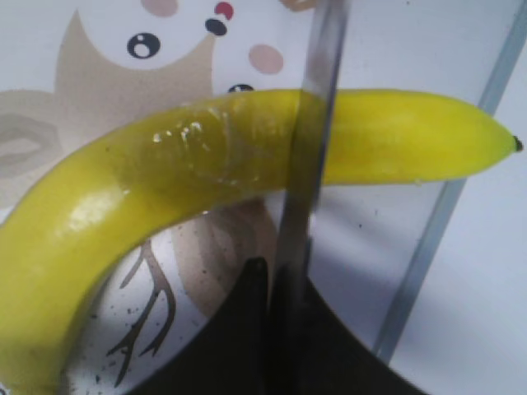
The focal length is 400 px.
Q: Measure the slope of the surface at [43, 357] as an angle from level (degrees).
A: 30
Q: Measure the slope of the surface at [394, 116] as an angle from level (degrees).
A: 24
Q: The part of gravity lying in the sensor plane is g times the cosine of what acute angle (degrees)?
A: 78
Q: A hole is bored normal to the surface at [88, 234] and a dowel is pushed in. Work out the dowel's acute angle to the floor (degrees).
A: 87
